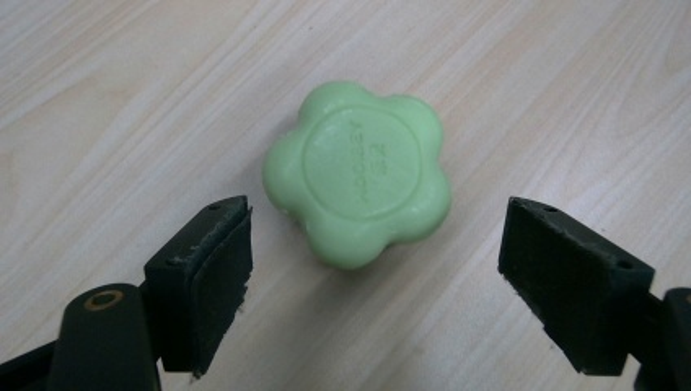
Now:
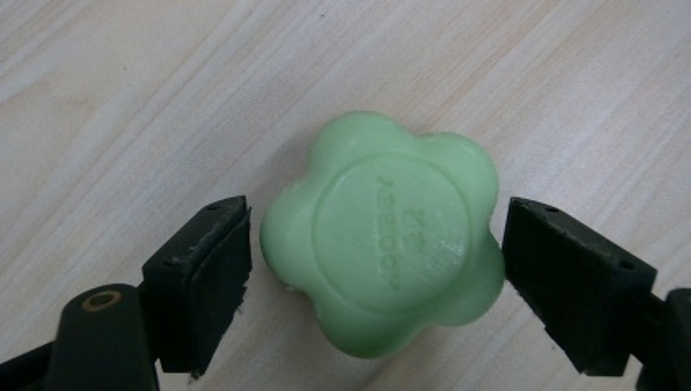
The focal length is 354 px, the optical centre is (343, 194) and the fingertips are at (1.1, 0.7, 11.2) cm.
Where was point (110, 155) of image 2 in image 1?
[140, 133]
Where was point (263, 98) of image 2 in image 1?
[264, 88]
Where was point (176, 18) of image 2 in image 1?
[198, 30]
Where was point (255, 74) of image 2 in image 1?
[258, 70]
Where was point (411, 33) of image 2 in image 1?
[380, 39]
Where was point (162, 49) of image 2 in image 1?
[186, 53]
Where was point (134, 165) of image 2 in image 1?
[159, 140]
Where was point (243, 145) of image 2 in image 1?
[248, 123]
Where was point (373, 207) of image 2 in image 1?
[347, 142]
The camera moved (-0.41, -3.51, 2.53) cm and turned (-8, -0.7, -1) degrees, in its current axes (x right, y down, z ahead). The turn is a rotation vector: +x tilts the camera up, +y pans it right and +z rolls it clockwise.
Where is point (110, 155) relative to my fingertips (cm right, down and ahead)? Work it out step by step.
Match in image 1: (140, 133)
Lens distortion: small
Corrected for the turn = (140, 133) rotated by (8, 0.7, 1) degrees = (140, 77)
Parallax in y = 77 - 155 = -78 px
Pixels from centre = 77 - 194 = -117 px
Depth = (focal length * move down - pixels from centre * move ahead) / parallax = (354 * (-3.51) - (-117) * 2.53) / (-78) = (-1242.54 - (-296.01)) / (-78) = -946.53 / (-78) = 12.1 cm
Right of the camera ~ -8.1 cm
Down from the camera ~ -1.4 cm
Offset = (right, down, depth) - fingertips = (-8.1, -1.4, 12.1) - (1.1, 0.7, 11.2) = (-9.2, -2.1, 0.9) cm
If I closed now, would that point be between the fingertips? no
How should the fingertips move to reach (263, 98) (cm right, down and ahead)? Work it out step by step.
Match in image 1: (264, 88)
Lens distortion: small
Corrected for the turn = (264, 88) rotated by (8, 0.7, 1) degrees = (267, 30)
Parallax in y = 30 - 98 = -68 px
Pixels from centre = 30 - 194 = -164 px
Depth = (focal length * move down - pixels from centre * move ahead) / parallax = (354 * (-3.51) - (-164) * 2.53) / (-68) = (-1242.54 - (-414.92)) / (-68) = -827.62 / (-68) = 12.2 cm
Right of the camera = (x - centre x) * depth / focal length = (263 - 343) * 12.2 / 354 = -2.8 cm
Down from the camera = (y - centre y) * depth / focal length = (98 - 194) * 12.2 / 354 = -3.3 cm
Offset = (right, down, depth) - fingertips = (-2.8, -3.3, 12.2) - (1.1, 0.7, 11.2) = (-3.9, -4.0, 1.0) cm
If I closed now, would that point be between the fingertips? no
